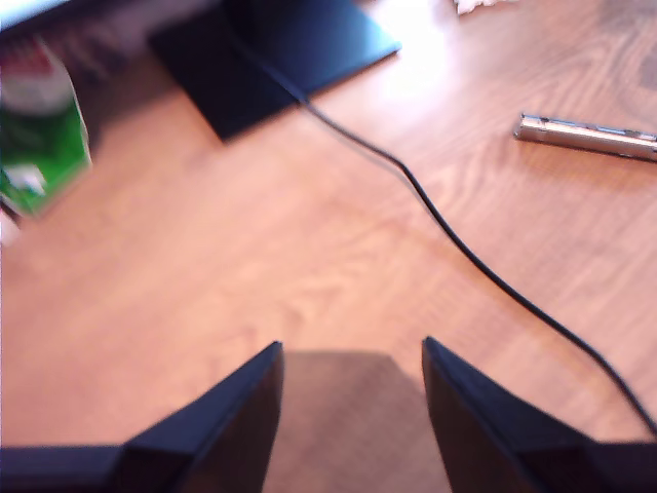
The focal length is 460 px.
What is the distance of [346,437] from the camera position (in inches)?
9.63

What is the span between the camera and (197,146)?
0.376 meters

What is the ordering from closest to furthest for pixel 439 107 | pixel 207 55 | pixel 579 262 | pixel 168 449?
pixel 168 449 → pixel 579 262 → pixel 439 107 → pixel 207 55

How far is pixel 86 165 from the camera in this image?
38.5 centimetres

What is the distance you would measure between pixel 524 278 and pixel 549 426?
0.653 feet

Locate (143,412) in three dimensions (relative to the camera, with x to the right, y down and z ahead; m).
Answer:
(-0.115, 0.091, 0.273)

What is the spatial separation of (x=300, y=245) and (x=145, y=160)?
0.541ft

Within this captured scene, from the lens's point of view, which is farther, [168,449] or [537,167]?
[537,167]

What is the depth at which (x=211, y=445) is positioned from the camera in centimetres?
8.2

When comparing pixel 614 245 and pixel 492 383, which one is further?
pixel 614 245

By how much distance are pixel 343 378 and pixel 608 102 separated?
0.857 ft

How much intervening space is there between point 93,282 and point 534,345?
288mm

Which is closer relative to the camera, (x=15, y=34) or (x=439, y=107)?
(x=15, y=34)

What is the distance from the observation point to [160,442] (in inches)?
3.14

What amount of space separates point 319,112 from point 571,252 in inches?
8.42

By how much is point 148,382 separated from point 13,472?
0.804ft

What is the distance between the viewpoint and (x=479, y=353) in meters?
0.253

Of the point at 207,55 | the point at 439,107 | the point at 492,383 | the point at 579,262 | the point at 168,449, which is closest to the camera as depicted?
the point at 168,449

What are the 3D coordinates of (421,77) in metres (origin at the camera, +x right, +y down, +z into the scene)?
(0.065, -0.142, 0.371)

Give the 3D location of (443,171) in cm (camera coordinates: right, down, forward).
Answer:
(7.1, -5.9, 31.9)

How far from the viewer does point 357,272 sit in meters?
0.292

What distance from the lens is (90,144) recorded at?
403 mm

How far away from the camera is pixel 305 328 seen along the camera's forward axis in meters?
0.280
